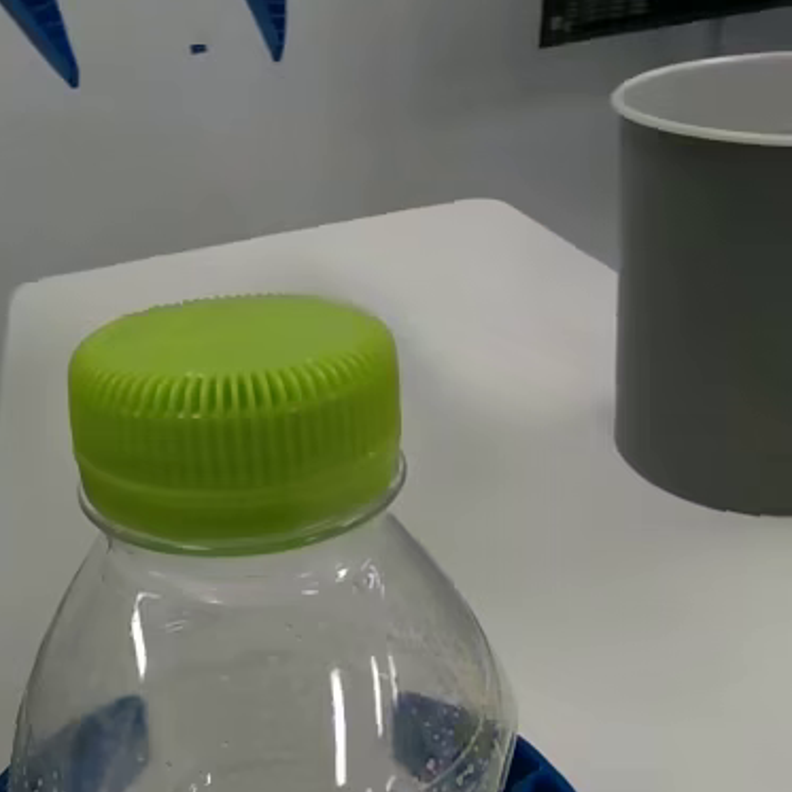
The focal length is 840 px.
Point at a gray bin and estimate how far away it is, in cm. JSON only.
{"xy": [708, 177], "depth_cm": 40.8}
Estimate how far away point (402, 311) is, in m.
0.798
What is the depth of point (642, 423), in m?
0.531
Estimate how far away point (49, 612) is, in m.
0.501
